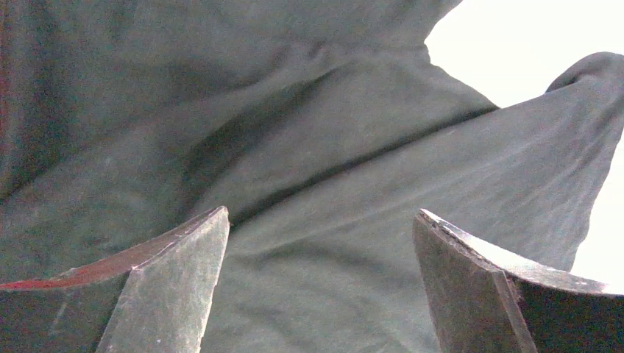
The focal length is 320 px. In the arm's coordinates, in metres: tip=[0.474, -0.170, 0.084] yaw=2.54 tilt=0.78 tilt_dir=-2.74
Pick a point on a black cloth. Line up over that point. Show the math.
Black cloth: at (271, 108)
Where the gripper would land: (272, 187)
Error right in the image ≈ 0.000 m
Error up in the image ≈ 0.049 m
Image right, in the arm's axes = (cos(yaw), sin(yaw)) = (cos(2.54), sin(2.54)) = (-0.824, 0.566)
Image up, in the arm's axes = (-sin(yaw), cos(yaw)) = (-0.566, -0.824)
Move = error right · image right + error up · image up = 0.000 · (-0.824, 0.566) + 0.049 · (-0.566, -0.824) = (-0.028, -0.040) m
Target = tip + move = (0.474, -0.170) + (-0.028, -0.040) = (0.446, -0.210) m
Length of the move = √((-0.028)² + (-0.040)²) = 0.049 m
Lined up before the move (within 0.02 m)? 0.049 ≥ 0.02, so no
